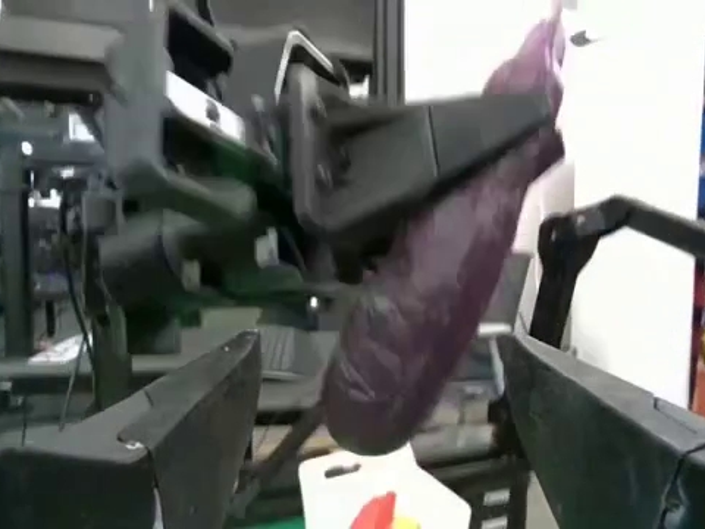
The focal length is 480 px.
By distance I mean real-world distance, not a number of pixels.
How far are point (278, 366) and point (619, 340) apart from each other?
2540 millimetres

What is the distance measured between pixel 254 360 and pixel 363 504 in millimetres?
598

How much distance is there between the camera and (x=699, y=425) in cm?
6.3

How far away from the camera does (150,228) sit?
21.9 cm

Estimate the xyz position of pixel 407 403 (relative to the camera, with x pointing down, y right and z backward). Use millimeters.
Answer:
(45, 18, -153)

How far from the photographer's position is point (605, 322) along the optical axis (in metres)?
2.964

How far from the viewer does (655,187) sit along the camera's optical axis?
8.157ft

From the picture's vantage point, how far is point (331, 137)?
16.1cm

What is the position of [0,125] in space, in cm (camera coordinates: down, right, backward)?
(-76.6, -194.3, -256.9)

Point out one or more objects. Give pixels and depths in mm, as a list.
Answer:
- eggplant [435,279]: 151 mm

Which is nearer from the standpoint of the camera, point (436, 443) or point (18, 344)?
point (436, 443)

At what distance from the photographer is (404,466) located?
627 mm

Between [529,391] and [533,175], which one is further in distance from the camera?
[533,175]

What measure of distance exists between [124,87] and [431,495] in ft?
1.849

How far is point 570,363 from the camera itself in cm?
8.4

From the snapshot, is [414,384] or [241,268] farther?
[241,268]

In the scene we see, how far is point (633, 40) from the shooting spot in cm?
258.5

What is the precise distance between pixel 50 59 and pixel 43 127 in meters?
0.371
